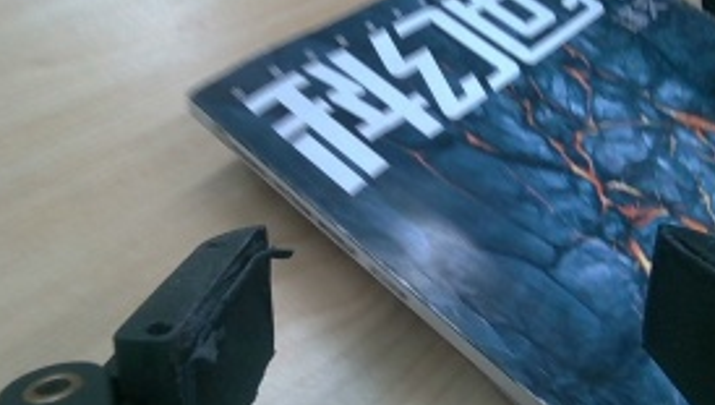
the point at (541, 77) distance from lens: 17.9 centimeters
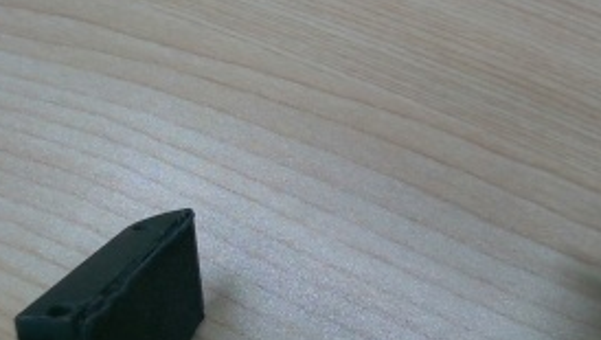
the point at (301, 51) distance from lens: 13.7 centimeters
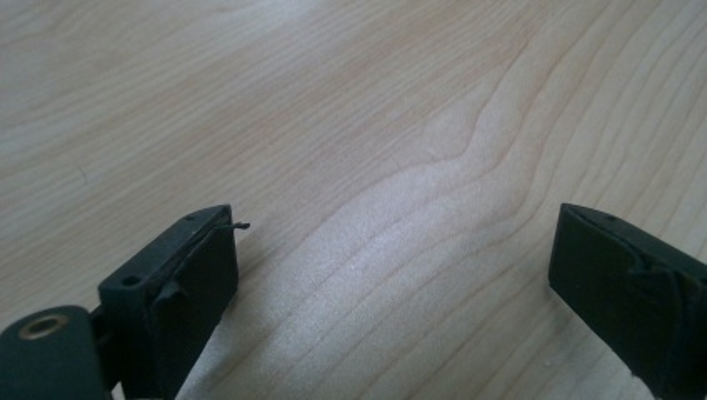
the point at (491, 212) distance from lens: 11.0 centimeters
